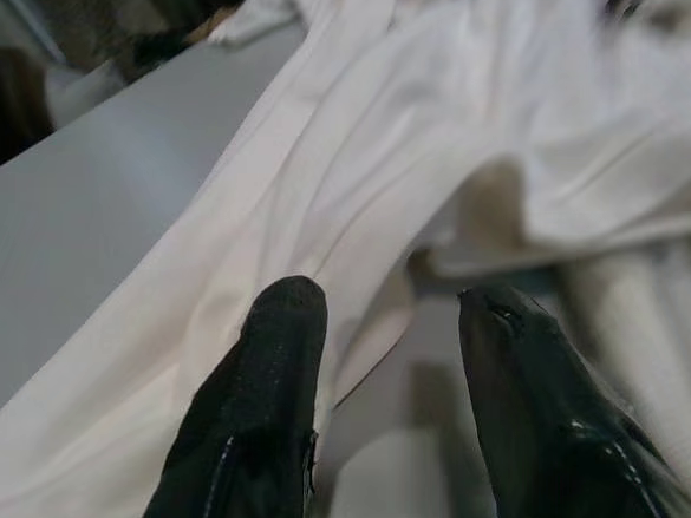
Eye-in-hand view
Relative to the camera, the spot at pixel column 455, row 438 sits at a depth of 0.124 m.
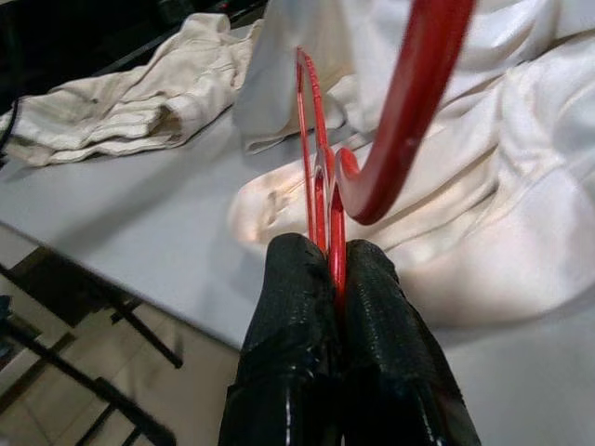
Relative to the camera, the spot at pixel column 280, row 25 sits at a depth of 0.265 m.
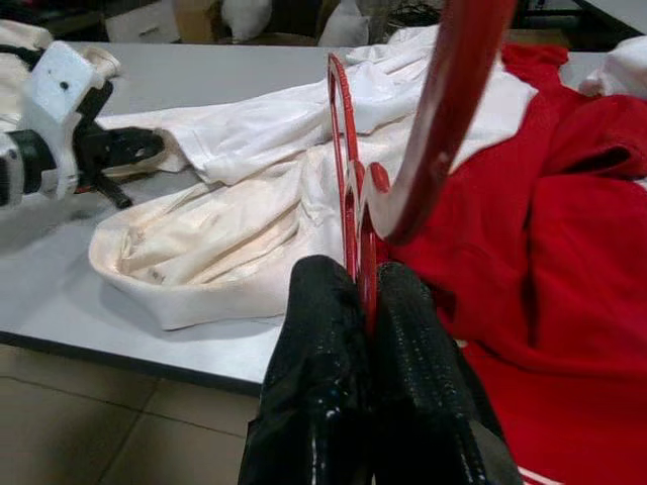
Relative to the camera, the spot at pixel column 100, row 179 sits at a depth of 0.331 m.
